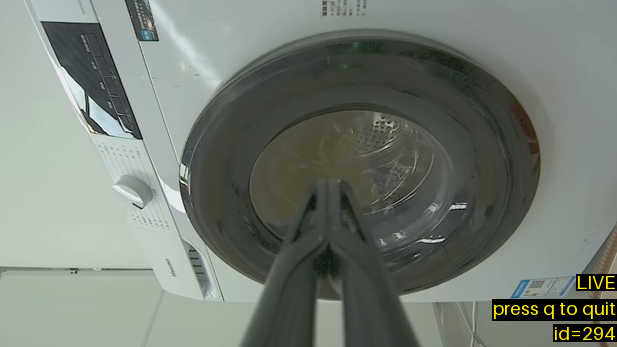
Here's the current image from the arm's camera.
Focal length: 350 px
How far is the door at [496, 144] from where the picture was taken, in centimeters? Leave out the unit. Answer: 42.4
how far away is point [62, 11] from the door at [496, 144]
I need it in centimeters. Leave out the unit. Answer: 52.2
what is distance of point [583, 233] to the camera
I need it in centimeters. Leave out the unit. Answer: 57.2
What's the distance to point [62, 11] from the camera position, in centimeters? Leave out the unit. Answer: 38.8
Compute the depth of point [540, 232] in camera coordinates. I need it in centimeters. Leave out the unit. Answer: 57.1
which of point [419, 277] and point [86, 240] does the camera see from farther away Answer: point [86, 240]
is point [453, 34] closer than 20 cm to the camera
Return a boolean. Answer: false
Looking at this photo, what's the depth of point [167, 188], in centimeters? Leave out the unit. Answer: 54.0
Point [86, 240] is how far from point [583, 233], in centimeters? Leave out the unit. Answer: 153.5
